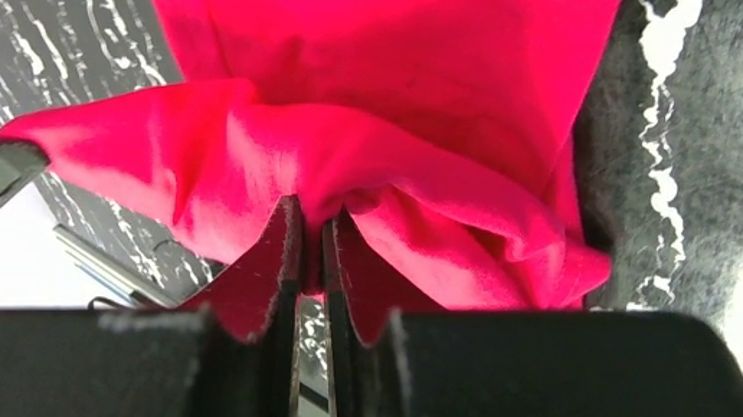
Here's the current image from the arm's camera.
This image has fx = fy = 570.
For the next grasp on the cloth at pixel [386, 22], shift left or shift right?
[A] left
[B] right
B
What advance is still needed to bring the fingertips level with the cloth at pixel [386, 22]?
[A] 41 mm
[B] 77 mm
B
